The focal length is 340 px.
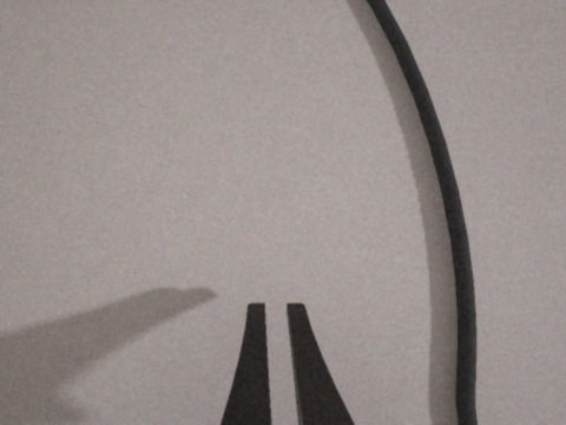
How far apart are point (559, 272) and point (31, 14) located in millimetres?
264

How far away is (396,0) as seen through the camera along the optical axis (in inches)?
6.77

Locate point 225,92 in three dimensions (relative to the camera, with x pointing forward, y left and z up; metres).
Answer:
(0.154, 0.027, 0.055)

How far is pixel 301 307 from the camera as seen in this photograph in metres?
0.120

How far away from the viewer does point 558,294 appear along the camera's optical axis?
154 mm

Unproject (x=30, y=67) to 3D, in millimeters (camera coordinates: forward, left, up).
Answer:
(147, 116, 66)

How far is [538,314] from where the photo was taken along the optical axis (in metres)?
0.151

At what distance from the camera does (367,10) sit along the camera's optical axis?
0.556 ft

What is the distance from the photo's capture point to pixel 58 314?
0.130 meters

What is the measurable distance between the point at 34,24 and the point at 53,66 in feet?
0.080

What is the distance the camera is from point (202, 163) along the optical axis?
0.483 feet

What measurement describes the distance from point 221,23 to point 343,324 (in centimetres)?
14.7

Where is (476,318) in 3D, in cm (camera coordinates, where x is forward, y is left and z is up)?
(14.8, -7.9, -4.4)

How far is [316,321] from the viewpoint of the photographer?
0.462 ft

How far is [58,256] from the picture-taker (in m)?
0.134
